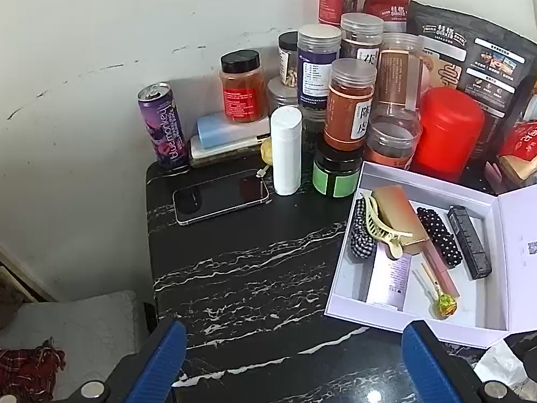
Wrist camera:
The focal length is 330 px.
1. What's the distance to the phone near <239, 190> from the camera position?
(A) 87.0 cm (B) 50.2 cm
B
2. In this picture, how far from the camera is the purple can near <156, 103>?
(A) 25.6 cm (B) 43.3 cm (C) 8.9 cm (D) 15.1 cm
B
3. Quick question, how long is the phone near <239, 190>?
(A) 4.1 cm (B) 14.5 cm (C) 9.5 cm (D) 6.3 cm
B
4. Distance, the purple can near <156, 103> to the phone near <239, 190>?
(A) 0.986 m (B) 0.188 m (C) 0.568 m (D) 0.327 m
B
